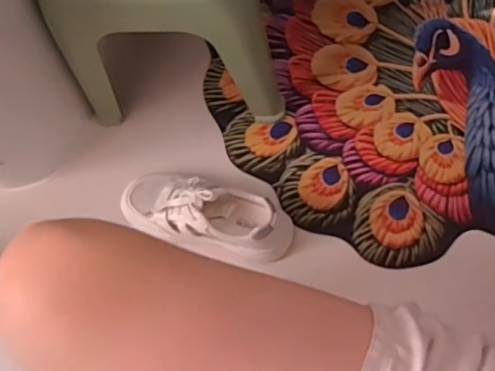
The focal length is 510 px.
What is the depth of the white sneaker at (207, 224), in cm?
72.2
